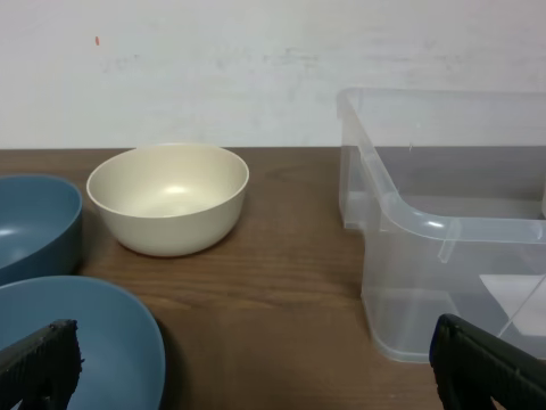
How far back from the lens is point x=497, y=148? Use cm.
45.0 centimeters.
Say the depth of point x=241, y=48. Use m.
0.526 meters.
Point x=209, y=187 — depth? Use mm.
445 millimeters.
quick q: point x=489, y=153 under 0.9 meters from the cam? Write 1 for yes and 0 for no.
1
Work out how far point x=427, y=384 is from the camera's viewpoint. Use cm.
8.6 centimeters.
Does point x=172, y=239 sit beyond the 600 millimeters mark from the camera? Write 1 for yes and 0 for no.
0
